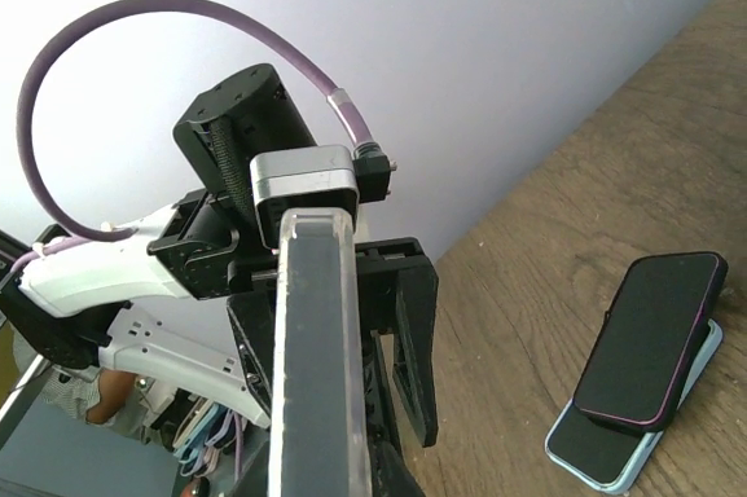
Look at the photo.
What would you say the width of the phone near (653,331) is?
7.7cm
